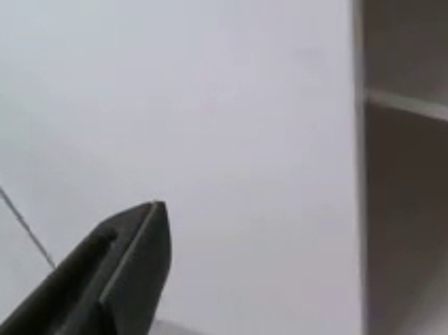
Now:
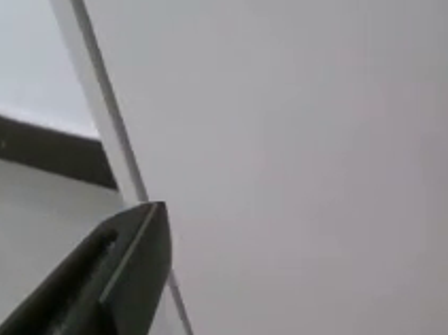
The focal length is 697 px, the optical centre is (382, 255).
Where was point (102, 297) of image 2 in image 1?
on the gripper
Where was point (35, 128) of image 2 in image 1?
out of view
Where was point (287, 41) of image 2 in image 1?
out of view
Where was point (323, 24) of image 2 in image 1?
out of view
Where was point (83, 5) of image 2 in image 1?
out of view
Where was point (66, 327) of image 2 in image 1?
on the gripper
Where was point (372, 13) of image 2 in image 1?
out of view
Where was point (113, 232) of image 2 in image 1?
on the gripper
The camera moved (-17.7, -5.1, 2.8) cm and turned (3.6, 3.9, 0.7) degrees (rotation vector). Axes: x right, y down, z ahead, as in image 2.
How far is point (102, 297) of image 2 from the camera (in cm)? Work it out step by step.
Match in image 1: it moves with the camera, so can't triangulate
Depth ≈ 10.1 cm
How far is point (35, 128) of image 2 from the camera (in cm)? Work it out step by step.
Match in image 1: out of view, so can't triangulate
Depth ≈ 77.3 cm
